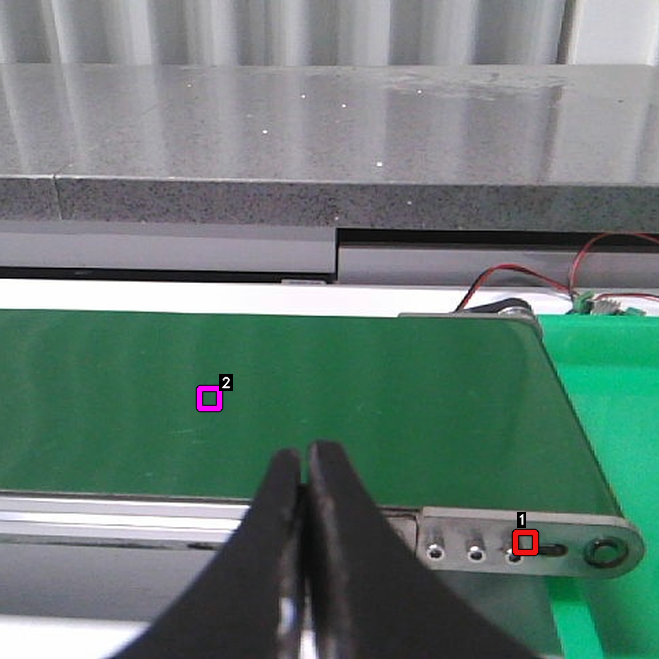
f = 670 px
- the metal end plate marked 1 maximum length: 8 cm
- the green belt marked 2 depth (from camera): 32 cm
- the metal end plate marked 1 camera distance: 25 cm
